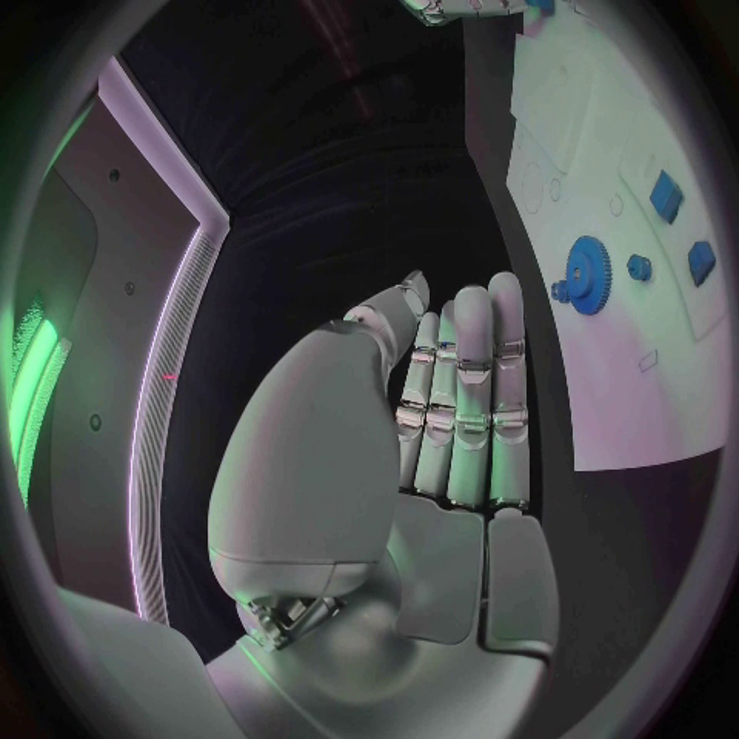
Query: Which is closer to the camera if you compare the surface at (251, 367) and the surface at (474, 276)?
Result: The surface at (474, 276).
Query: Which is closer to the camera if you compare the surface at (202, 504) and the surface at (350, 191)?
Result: The surface at (202, 504).
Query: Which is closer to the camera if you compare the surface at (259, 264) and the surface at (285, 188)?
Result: The surface at (259, 264).
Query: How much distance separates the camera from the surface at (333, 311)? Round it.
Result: About 81 cm.
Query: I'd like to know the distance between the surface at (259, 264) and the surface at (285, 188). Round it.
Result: About 62 cm.
